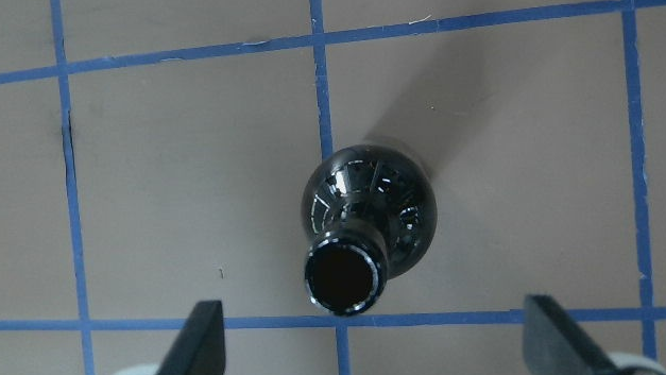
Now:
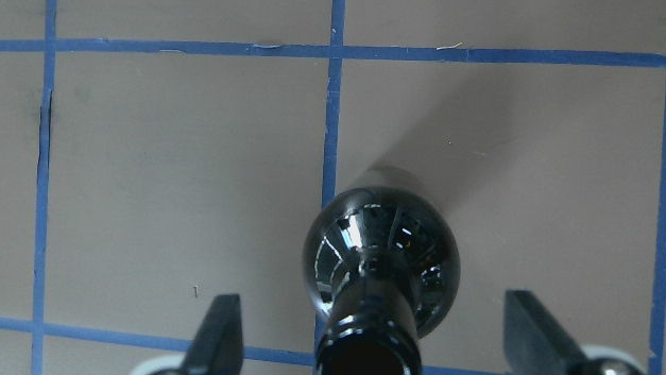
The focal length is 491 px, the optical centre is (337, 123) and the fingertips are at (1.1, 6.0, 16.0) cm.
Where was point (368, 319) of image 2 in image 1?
[342, 232]
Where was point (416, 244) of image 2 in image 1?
[395, 190]
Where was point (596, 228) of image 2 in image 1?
[575, 167]
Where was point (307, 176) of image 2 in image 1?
[307, 156]
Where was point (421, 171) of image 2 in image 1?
[409, 137]
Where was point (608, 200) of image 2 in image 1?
[583, 139]
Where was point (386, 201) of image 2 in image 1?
[367, 156]
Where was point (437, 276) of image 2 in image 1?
[415, 216]
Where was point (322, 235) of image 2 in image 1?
[314, 193]
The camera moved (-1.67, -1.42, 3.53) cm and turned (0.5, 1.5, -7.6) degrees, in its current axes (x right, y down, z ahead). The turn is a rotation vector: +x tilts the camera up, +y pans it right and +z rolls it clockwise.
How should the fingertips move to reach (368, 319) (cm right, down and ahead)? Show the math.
Match in image 1: (342, 232)
Lens distortion: small
Without the rotation = (342, 232) rotated by (-0.5, -1.5, 7.6) degrees = (314, 235)
Parallax in y = 235 - 319 = -84 px
Pixels from centre = 235 - 123 = 112 px
Depth = (focal length * move down - pixels from centre * move ahead) / parallax = (491 * (-1.42) - 112 * 3.53) / (-84) = (-697.22 - 395.36) / (-84) = -1092.58 / (-84) = 13.0 cm
Right of the camera = (x - centre x) * depth / focal length = (368 - 337) * 13.0 / 491 = 0.8 cm
Down from the camera = (y - centre y) * depth / focal length = (319 - 123) * 13.0 / 491 = 5.2 cm
From the fingertips = (right, down, depth) - fingertips = (0.8, 5.2, 13.0) - (1.1, 6.0, 16.0) = (-0.3, -0.8, -3.0) cm
Would closing now pinch that exact spot? maybe
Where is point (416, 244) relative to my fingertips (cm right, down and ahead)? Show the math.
Match in image 1: (395, 190)
Lens distortion: small
Without the rotation = (395, 190) rotated by (-0.5, -1.5, 7.6) degrees = (372, 200)
Parallax in x = 372 - 416 = -44 px
Pixels from centre = 372 - 337 = 35 px
Depth = (focal length * move right - pixels from centre * move ahead) / parallax = (491 * (-1.67) - 35 * 3.53) / (-44) = (-819.97 - 123.55) / (-44) = -943.52 / (-44) = 21.4 cm
Right of the camera = (x - centre x) * depth / focal length = (416 - 337) * 21.4 / 491 = 3.4 cm
Down from the camera = (y - centre y) * depth / focal length = (244 - 123) * 21.4 / 491 = 5.3 cm
From the fingertips = (right, down, depth) - fingertips = (3.4, 5.3, 21.4) - (1.1, 6.0, 16.0) = (2.3, -0.7, 5.4) cm
Would closing now pinch that exact spot? no
